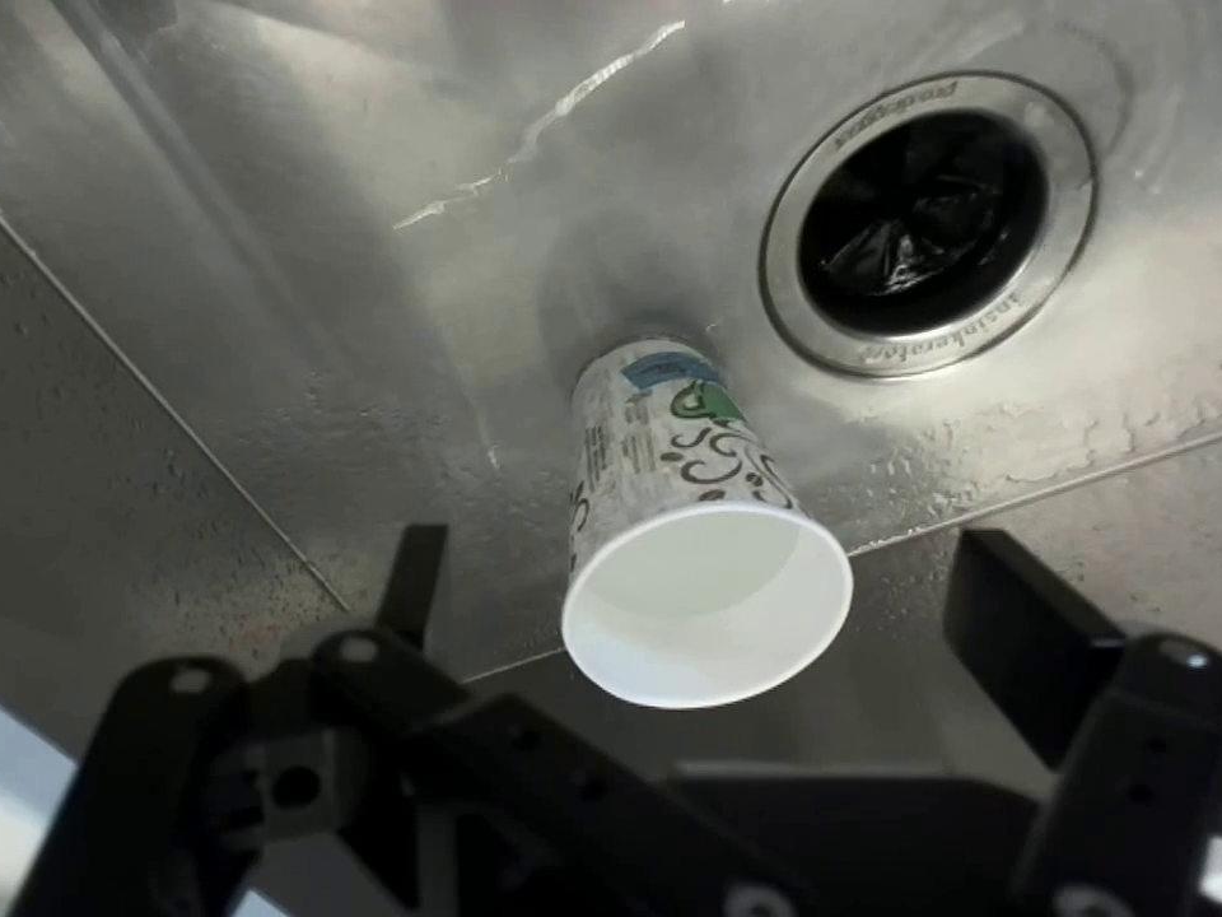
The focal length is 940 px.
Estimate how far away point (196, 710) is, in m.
0.10
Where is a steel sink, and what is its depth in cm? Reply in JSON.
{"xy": [311, 420], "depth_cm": 36.4}
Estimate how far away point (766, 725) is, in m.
0.45
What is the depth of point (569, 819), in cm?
8.1
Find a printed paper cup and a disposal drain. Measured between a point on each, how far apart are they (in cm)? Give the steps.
Printed paper cup: at (700, 540), depth ≈ 27.9 cm
Disposal drain: at (923, 229), depth ≈ 33.9 cm
Difference in the image plane ≈ 14.1 cm
Depth difference = 33.9 − 27.9 = 6.0 cm
Total distance = √(difference in the image plane² + depth difference²) = √(14.1² + 6.0²) = 15.3 cm
